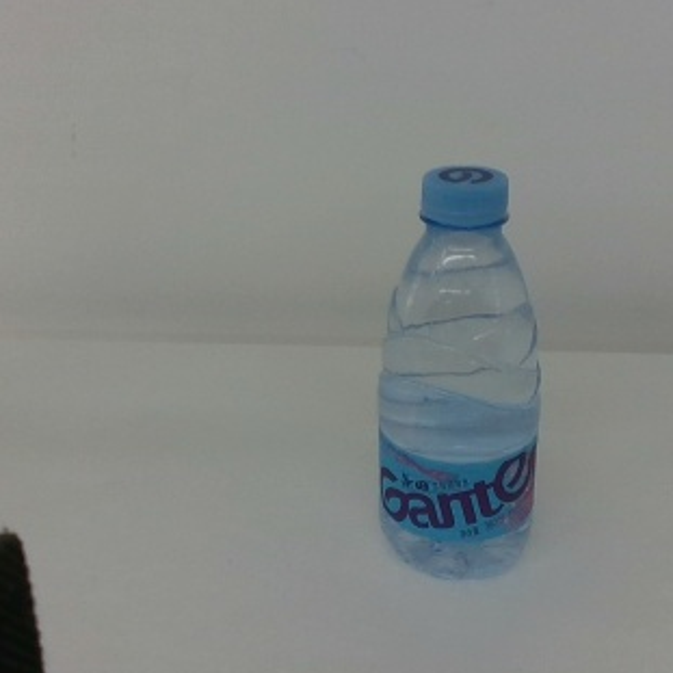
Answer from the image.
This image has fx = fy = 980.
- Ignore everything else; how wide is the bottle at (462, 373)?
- Approx. 5.9 cm
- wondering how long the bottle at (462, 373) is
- Approx. 16.0 cm
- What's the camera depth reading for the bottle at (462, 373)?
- Approx. 34.8 cm
